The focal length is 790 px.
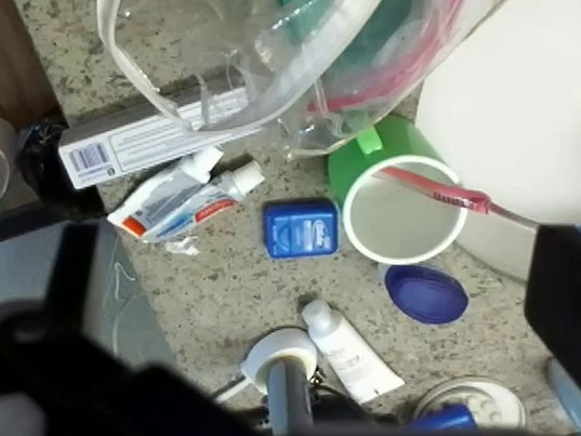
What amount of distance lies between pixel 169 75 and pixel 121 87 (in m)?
0.04

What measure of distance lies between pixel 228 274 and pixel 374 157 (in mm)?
175

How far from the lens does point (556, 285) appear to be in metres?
0.16

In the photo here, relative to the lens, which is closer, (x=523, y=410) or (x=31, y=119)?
(x=523, y=410)

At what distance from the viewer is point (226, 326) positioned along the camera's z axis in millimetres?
645

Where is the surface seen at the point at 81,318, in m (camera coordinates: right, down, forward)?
(-0.033, 0.016, 0.123)

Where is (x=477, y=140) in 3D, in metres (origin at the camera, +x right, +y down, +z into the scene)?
(0.150, -0.065, 0.681)

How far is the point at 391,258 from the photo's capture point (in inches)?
20.76

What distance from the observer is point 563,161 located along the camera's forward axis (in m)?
0.77

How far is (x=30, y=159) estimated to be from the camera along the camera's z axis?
1242mm

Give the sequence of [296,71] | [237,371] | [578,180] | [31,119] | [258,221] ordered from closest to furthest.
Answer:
[296,71]
[258,221]
[237,371]
[578,180]
[31,119]

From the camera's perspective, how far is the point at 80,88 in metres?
0.53

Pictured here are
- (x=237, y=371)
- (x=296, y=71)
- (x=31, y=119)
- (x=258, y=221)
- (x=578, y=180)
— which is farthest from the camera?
(x=31, y=119)

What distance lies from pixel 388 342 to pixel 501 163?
19.0 centimetres

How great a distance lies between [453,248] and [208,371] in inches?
8.67

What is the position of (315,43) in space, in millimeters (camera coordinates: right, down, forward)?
(11, -82, 374)

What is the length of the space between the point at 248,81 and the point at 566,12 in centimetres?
27.1

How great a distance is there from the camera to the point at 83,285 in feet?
0.42

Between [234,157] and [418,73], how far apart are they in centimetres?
17.1

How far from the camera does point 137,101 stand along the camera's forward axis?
54.1cm

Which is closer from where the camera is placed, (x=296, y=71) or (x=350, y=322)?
(x=296, y=71)

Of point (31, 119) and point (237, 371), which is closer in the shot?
point (237, 371)

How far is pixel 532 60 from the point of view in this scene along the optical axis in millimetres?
646
